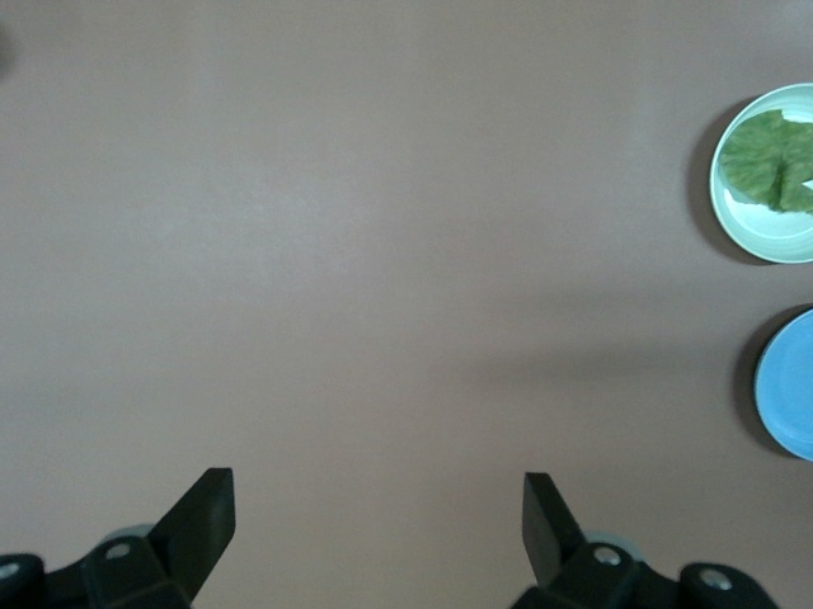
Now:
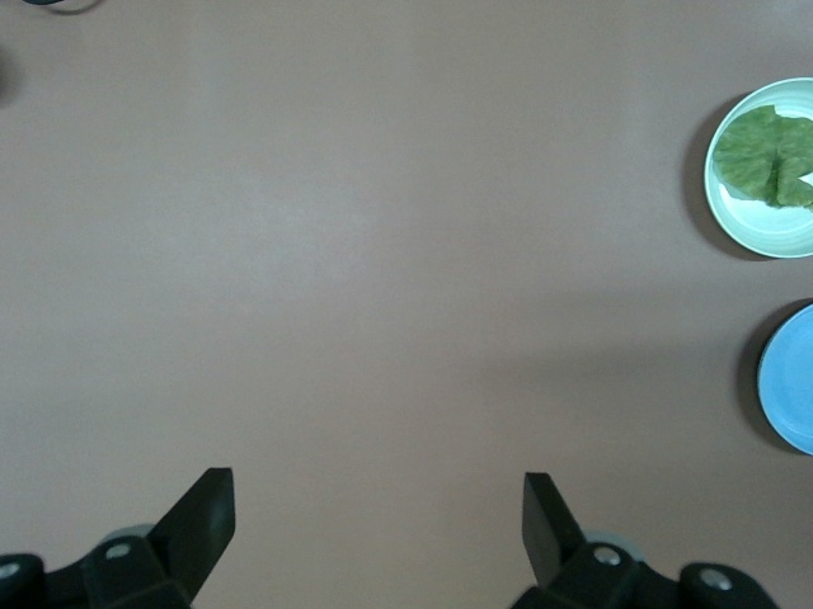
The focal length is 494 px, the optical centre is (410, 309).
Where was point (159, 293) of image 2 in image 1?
[154, 281]
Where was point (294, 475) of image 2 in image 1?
[288, 468]
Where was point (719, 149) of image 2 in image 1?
[725, 152]
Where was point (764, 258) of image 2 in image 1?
[764, 262]
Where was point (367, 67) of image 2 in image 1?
[374, 56]
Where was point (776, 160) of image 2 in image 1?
[781, 165]
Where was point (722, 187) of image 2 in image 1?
[726, 190]
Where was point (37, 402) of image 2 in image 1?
[24, 390]
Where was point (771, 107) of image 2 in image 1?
[779, 111]
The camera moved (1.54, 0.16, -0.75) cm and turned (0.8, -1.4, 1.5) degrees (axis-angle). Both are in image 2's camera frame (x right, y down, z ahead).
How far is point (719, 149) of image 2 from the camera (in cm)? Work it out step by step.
Same point in image 1: (725, 152)
Lens distortion: small
With the camera's turn undone = (725, 152) rotated by (-0.8, 1.4, -1.5) degrees = (737, 149)
Shift in x = 737 - 719 = 18 px
Pixels from centre = 737 - 410 = 327 px
Depth = (focal length · move right - pixels from centre · move ahead) / shift = (494 · 1.54 - 327 · (-0.75)) / 18 = (760.76 - (-245.25)) / 18 = 1006.01 / 18 = 55.9 cm
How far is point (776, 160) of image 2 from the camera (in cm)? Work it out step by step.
Same point in image 1: (781, 165)
Lens distortion: small
With the camera's turn undone = (781, 165) rotated by (-0.8, 1.4, -1.5) degrees = (795, 160)
Shift in x = 795 - 776 = 19 px
Pixels from centre = 795 - 410 = 385 px
Depth = (focal length · move right - pixels from centre · move ahead) / shift = (494 · 1.54 - 385 · (-0.75)) / 19 = (760.76 - (-288.75)) / 19 = 1049.51 / 19 = 55.2 cm
